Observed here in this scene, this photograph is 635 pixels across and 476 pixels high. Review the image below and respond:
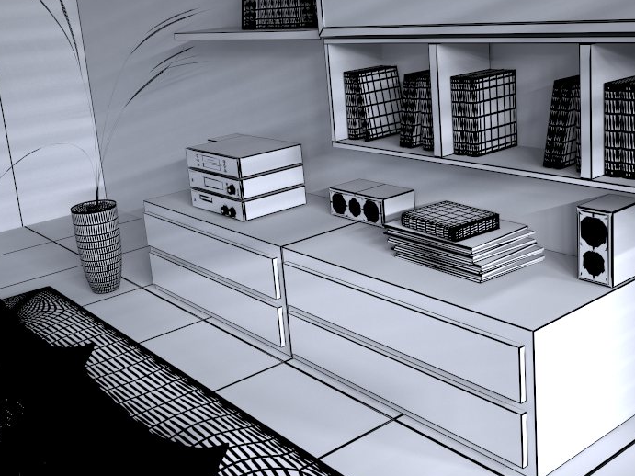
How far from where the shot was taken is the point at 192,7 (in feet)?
13.6

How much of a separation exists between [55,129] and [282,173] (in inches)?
101

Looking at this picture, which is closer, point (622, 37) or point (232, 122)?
point (622, 37)

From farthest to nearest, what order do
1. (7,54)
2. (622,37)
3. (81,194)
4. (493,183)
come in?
(81,194), (7,54), (493,183), (622,37)

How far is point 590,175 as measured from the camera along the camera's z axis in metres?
2.21

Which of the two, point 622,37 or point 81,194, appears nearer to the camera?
point 622,37

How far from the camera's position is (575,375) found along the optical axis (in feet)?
7.62

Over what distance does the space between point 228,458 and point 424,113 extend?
5.05ft

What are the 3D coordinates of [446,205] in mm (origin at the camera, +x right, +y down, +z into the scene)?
(443, -113, 2793)

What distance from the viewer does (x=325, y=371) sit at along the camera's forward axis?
2998mm

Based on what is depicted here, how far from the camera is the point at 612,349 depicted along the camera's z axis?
242 cm

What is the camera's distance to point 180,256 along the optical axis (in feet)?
12.0

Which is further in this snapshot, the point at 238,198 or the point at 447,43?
the point at 238,198

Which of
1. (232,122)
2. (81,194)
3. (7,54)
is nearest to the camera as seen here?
(232,122)

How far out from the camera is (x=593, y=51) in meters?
2.12

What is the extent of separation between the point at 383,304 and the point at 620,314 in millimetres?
705

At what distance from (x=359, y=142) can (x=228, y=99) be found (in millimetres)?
1318

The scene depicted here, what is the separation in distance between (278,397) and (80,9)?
11.4 feet

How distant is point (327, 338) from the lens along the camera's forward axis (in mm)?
2890

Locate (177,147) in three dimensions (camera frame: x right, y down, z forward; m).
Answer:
(-0.81, -0.53, 4.67)

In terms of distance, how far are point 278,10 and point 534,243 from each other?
1.38 metres

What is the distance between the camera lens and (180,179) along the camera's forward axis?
4.74m

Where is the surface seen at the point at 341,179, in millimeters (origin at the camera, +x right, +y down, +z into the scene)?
(105, -256, 3536)
